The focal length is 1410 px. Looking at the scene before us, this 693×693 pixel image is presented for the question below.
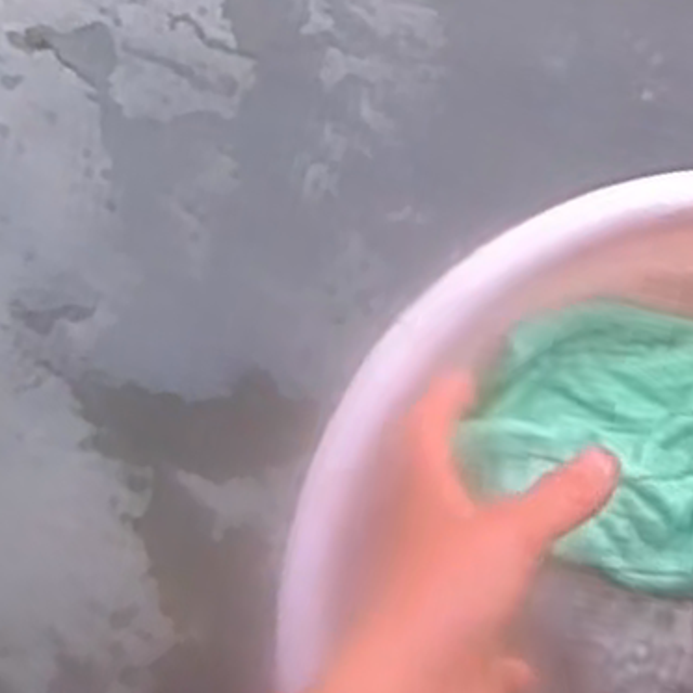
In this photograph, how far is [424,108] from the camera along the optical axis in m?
0.651

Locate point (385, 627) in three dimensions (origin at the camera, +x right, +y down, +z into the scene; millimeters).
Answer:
(11, 81, 410)

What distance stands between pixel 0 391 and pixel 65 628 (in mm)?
110

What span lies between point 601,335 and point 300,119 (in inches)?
7.07

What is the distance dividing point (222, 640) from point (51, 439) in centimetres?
11.8

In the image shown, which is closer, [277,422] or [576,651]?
[576,651]

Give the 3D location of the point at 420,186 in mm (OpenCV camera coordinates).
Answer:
(34, -74, 647)

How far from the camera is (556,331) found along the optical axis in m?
0.568

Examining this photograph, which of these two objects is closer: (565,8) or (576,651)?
(576,651)

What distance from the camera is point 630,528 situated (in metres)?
0.575

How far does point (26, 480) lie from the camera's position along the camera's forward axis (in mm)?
636

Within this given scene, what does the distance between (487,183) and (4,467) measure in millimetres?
253

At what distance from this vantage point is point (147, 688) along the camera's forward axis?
2.040ft

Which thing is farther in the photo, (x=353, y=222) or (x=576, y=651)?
(x=353, y=222)

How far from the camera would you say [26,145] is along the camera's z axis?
657mm

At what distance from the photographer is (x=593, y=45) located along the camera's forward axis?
0.648m

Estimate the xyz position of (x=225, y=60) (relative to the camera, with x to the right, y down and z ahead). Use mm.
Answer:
(-57, -134, 657)

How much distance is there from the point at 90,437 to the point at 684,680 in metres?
0.277

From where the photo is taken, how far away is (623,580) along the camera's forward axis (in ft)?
1.886

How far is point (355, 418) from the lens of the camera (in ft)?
1.729

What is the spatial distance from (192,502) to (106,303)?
0.099 metres
